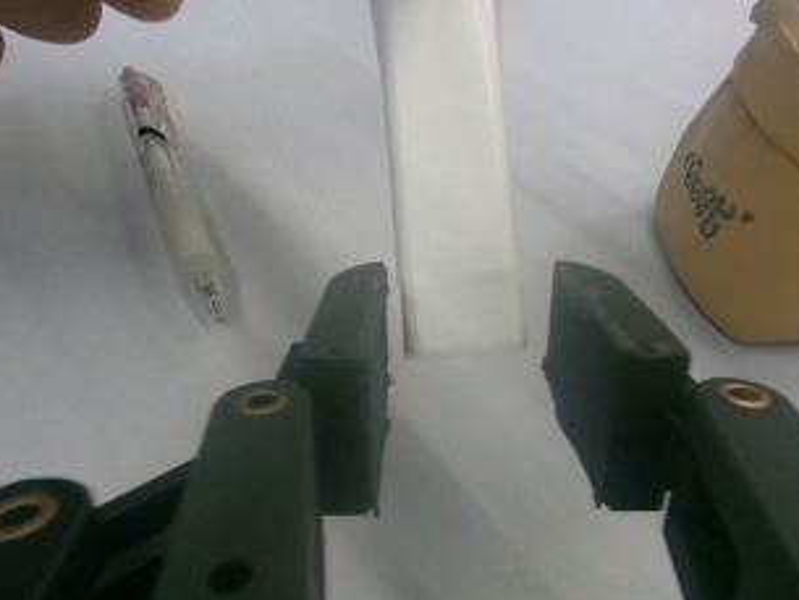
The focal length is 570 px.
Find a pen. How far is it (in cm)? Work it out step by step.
Location: (192, 242)
Endpoints: (154, 203), (194, 189)
Size in the image = √((194 − 154)² + (203 − 189)²) = 42 px
True size ≈ 1.3 cm
Depth = focal length × true size / size in the image = 570 × 1.3 / 42 = 17.6 cm
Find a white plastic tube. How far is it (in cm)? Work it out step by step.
Location: (436, 32)
Endpoints: (391, 178), (506, 169)
Size in the image = √((506 − 391)² + (178 − 169)²) = 115 px
True size ≈ 2.0 cm
Depth = focal length × true size / size in the image = 570 × 2.0 / 115 = 9.9 cm
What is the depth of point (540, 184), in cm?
21.9
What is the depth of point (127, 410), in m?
0.146
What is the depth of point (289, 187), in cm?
20.8
